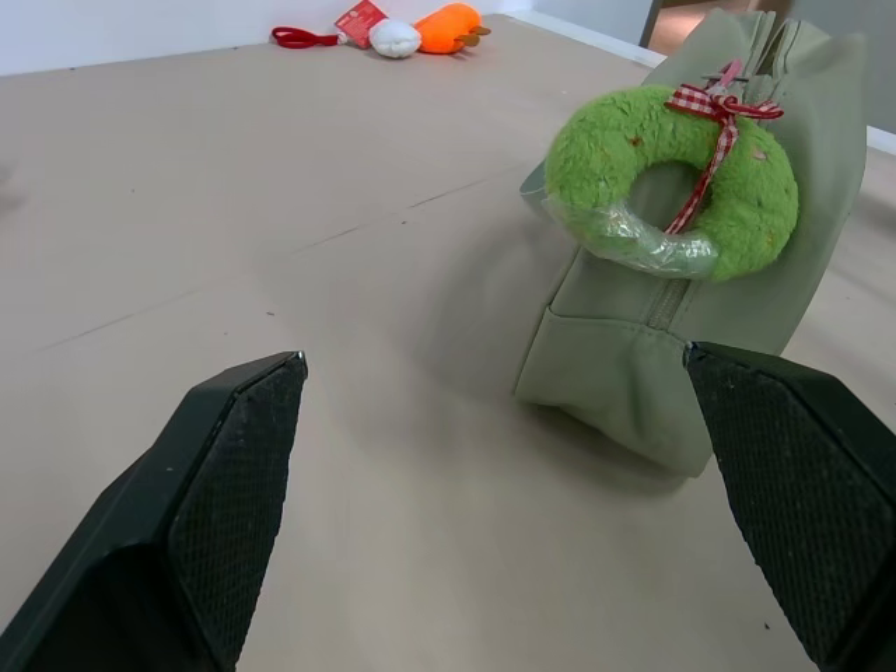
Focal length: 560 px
> How far should the jaws open to grab the green plush keychain? (in centimeters)
8.0 centimeters
> Estimate the distance from the camera to the green plush keychain. (in centimeters)
17.3 centimeters
